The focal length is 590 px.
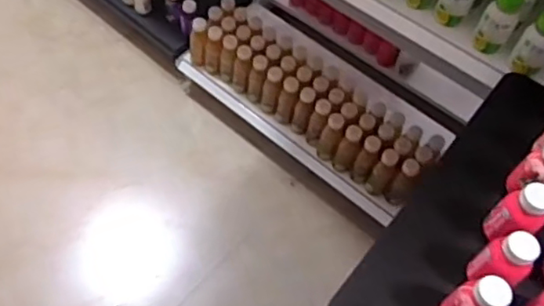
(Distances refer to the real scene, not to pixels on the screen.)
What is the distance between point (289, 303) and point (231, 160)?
18.23 inches

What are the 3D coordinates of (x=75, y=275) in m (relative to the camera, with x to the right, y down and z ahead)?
(-0.553, 0.343, 1.639)

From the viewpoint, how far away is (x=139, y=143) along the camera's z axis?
1.865 m

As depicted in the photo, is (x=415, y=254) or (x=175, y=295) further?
(x=175, y=295)

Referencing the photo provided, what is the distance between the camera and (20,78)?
1846 millimetres

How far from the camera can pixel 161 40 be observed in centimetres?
196.5

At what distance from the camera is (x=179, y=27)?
187.8 centimetres

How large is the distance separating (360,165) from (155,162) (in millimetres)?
638

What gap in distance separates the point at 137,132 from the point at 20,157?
0.363 m

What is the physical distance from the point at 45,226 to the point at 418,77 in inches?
47.90

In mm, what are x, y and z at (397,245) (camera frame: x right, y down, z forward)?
(178, 132, 875)

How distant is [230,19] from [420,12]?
70.0cm

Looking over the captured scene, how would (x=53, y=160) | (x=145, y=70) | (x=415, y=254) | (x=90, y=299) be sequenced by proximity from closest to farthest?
(x=415, y=254) < (x=90, y=299) < (x=53, y=160) < (x=145, y=70)

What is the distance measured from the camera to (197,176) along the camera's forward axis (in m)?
1.839

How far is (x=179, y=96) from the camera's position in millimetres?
1946

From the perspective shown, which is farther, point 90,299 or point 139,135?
point 139,135

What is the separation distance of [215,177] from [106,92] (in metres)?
0.457

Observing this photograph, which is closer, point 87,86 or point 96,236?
point 96,236

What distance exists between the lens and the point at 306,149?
5.710ft

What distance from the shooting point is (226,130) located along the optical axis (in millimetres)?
1899

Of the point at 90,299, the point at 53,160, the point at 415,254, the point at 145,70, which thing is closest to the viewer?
the point at 415,254

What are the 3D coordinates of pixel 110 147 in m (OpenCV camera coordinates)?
(-0.513, -0.016, 1.841)

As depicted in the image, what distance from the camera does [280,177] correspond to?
182.1 centimetres
